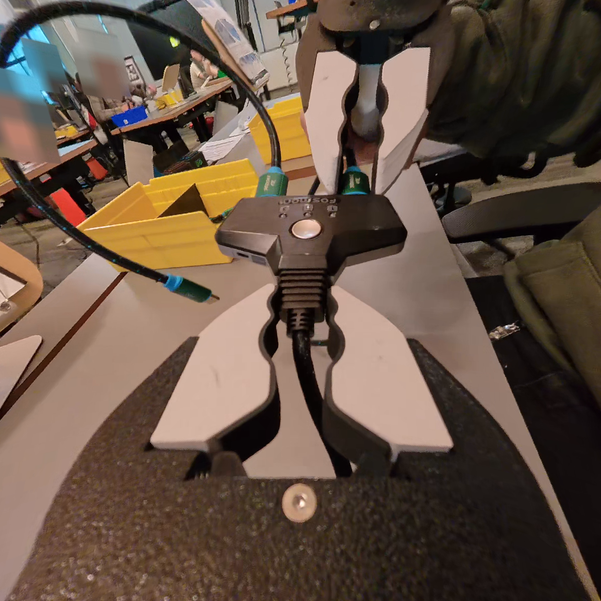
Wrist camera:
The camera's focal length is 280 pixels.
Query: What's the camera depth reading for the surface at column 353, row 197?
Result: 6.2 in.
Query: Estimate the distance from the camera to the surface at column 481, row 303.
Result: 13.1 in.
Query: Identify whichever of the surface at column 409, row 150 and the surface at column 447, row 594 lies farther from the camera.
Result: The surface at column 409, row 150.
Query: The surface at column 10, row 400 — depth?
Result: 14.9 in.
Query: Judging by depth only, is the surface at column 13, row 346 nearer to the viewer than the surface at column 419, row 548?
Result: No.
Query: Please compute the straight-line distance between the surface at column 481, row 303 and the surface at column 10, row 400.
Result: 24.8 in.
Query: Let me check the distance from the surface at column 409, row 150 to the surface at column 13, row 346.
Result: 25.2 in.
